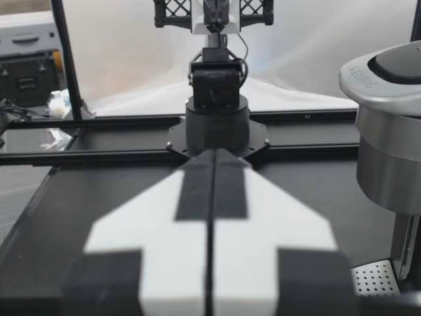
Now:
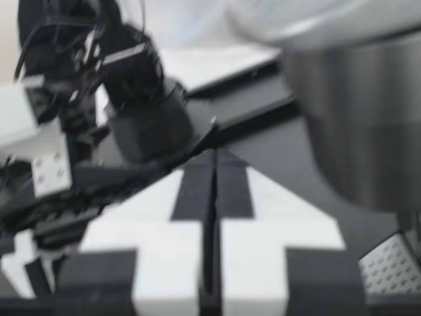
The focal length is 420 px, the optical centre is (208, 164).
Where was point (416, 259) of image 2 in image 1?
[395, 277]
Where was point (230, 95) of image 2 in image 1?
[282, 127]
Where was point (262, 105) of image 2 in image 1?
[307, 142]
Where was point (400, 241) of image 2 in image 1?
[389, 264]
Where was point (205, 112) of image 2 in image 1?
[261, 133]
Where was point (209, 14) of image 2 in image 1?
[285, 57]
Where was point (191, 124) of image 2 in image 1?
[248, 139]
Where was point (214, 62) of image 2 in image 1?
[275, 97]
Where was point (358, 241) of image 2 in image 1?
[356, 260]
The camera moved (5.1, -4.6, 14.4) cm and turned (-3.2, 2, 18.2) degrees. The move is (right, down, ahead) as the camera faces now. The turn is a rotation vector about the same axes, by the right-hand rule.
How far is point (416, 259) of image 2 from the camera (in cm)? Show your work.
In image 1: (395, 277)
Lens distortion: small
With the camera's turn undone = (395, 277) rotated by (3.2, -2, -18.2) degrees = (398, 191)
Parallax in y = 191 - 259 = -68 px
Pixels from centre = 191 - 164 = 27 px
Depth = (focal length * move down - pixels from centre * move ahead) / parallax = (420 * (-4.6) - 27 * 14.4) / (-68) = (-1932 - 388.8) / (-68) = -2320.8 / (-68) = 34.1 cm
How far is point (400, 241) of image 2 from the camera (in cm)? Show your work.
In image 1: (389, 264)
Lens distortion: small
With the camera's turn undone = (389, 264) rotated by (3.2, -2, -18.2) degrees = (389, 181)
Parallax in y = 181 - 241 = -60 px
Pixels from centre = 181 - 164 = 17 px
Depth = (focal length * move down - pixels from centre * move ahead) / parallax = (420 * (-4.6) - 17 * 14.4) / (-60) = (-1932 - 244.8) / (-60) = -2176.8 / (-60) = 36.3 cm
